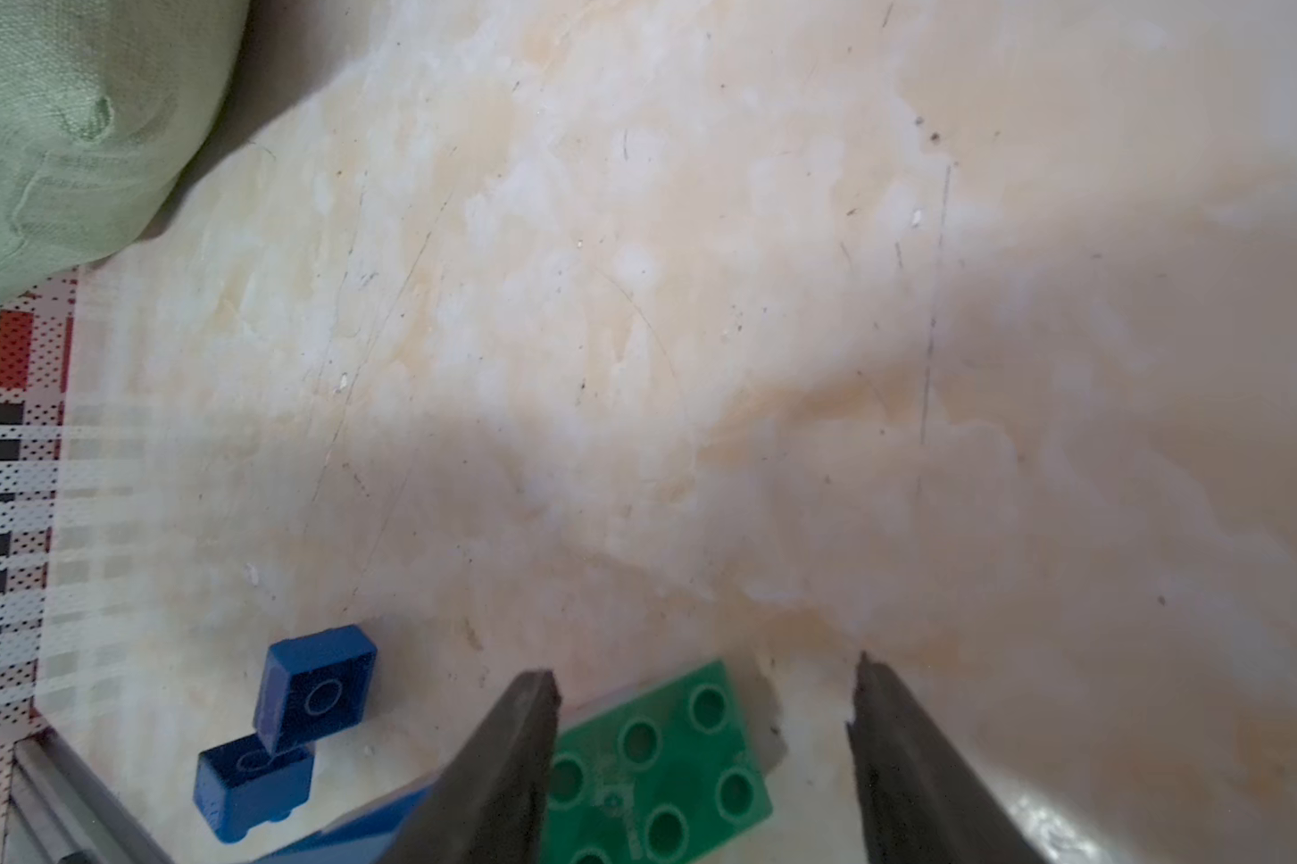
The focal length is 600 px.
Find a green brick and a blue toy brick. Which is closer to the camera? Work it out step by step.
Green brick: at (633, 792), depth ≈ 12.8 cm
Blue toy brick: at (318, 668), depth ≈ 22.4 cm
Compare the depths: 12.8 < 22.4
Closer to the camera: green brick
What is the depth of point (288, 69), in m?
0.334
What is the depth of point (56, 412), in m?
0.570
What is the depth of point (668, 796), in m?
0.130
